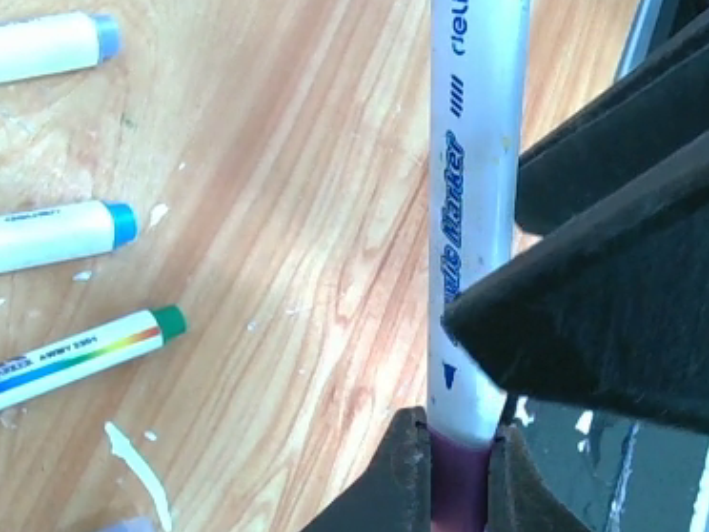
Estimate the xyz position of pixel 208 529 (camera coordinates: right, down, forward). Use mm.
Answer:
(-41, 75, 212)

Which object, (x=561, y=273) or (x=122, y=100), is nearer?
(x=561, y=273)

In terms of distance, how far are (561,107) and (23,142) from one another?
0.646 ft

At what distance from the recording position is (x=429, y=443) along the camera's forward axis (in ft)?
0.392

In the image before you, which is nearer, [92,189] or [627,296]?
[627,296]

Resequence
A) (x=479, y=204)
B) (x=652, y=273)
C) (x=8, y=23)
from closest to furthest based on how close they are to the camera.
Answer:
1. (x=652, y=273)
2. (x=479, y=204)
3. (x=8, y=23)

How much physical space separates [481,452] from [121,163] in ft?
0.464

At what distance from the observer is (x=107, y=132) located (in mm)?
214

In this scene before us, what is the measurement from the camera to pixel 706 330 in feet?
0.222

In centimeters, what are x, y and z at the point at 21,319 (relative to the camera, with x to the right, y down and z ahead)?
(-8.2, 1.4, 19.7)

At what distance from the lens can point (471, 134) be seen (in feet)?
0.306

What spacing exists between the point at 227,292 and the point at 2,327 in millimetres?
58

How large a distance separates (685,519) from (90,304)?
10.37 inches

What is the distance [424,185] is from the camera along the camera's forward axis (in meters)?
0.264

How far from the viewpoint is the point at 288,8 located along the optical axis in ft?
0.807

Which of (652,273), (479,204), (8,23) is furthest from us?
(8,23)

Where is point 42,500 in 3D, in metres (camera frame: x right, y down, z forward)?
(-0.078, 0.059, 0.194)

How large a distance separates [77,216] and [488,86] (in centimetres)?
13.6

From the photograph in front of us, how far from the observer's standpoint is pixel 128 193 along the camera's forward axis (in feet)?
0.704

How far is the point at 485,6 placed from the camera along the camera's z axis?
8.7 cm

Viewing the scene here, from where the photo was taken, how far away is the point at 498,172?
9.5 centimetres

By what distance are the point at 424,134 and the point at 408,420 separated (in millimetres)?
154

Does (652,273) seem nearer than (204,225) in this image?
Yes
